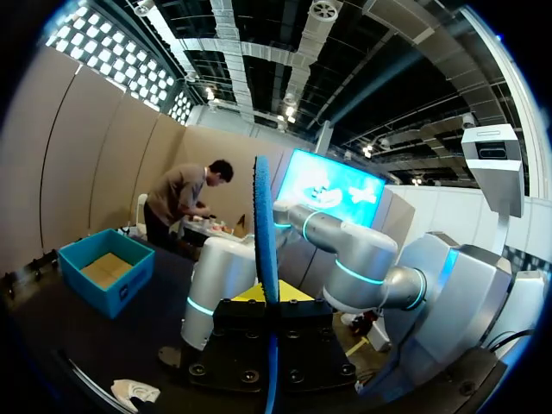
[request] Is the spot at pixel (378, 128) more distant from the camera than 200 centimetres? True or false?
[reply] true
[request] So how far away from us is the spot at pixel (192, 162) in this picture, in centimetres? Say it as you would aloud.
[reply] two hundred forty-three centimetres
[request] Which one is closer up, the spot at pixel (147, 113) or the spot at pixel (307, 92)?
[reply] the spot at pixel (147, 113)
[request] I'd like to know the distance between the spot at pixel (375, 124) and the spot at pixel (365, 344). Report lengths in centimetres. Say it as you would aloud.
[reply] five hundred sixty-three centimetres
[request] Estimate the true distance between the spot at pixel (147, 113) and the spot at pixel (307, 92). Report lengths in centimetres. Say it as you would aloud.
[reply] four hundred sixty-eight centimetres
